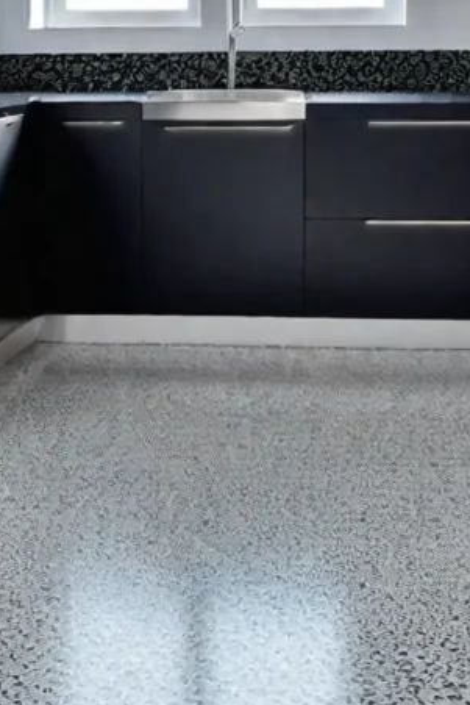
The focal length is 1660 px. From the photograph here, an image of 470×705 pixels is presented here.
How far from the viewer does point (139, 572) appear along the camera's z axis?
3.24 meters

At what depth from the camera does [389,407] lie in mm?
4850

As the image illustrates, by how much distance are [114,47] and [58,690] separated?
3.96 m

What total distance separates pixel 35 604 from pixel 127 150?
2.77 metres

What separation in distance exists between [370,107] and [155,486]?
201 centimetres

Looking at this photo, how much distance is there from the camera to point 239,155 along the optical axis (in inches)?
218

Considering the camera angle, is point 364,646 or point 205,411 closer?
point 364,646

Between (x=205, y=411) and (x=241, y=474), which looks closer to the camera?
(x=241, y=474)

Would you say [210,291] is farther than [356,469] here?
Yes

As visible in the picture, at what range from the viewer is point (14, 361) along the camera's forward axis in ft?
18.0

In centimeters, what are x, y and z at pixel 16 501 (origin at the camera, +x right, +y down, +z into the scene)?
(-50, 34, 377)

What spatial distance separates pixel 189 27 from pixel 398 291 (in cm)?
137

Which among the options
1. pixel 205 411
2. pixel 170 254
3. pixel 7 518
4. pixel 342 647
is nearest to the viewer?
pixel 342 647

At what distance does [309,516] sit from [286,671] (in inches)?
36.7

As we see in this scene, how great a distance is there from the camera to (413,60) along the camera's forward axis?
6089 mm

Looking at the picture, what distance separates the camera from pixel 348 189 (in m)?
5.52

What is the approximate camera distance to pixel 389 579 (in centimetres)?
323

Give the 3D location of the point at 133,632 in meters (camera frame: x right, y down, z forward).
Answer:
(-0.18, 0.49, 2.90)

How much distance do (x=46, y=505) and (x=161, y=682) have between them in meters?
1.11

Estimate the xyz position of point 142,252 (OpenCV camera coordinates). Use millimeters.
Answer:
(-314, -340, 5649)

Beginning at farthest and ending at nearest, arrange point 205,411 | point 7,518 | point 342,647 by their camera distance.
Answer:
point 205,411, point 7,518, point 342,647

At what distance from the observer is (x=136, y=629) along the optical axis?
9.59 feet

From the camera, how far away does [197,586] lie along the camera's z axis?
316 cm
